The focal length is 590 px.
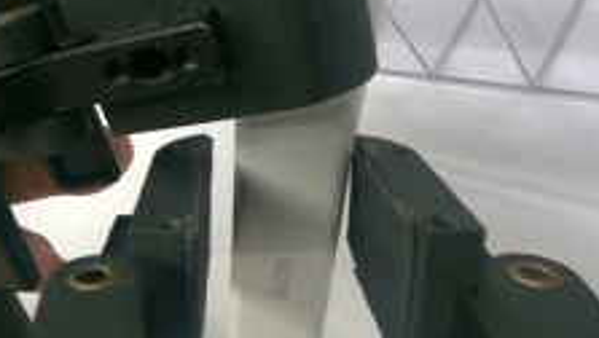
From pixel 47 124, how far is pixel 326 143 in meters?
0.049

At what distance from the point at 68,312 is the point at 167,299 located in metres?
0.017

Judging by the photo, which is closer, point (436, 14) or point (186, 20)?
point (186, 20)

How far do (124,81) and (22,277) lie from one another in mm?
50

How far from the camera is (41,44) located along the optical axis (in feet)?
0.224

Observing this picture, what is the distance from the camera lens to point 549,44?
0.182 metres

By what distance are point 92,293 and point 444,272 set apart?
48mm

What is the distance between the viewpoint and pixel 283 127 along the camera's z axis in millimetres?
101

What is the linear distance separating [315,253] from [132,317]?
0.166ft

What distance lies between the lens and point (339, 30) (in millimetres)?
74

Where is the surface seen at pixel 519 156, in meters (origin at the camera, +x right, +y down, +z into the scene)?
(0.072, -0.004, 0.203)

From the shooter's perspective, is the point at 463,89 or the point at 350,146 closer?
the point at 350,146

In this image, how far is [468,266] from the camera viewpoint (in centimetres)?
8.5

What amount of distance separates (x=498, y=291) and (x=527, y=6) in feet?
0.380

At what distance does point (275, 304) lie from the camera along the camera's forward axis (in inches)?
4.65

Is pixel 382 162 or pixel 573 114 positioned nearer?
pixel 382 162

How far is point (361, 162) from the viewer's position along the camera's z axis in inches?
4.24

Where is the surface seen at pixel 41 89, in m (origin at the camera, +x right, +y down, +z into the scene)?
(-0.031, -0.010, 0.067)

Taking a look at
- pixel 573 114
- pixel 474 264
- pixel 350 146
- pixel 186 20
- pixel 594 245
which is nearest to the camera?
pixel 186 20

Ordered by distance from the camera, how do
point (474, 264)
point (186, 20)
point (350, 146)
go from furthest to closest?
point (350, 146) → point (474, 264) → point (186, 20)

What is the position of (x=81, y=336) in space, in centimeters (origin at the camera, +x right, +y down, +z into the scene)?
(-2.4, 1.9, 6.4)

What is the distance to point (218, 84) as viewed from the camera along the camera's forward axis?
0.068m

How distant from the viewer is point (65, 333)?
6.4cm
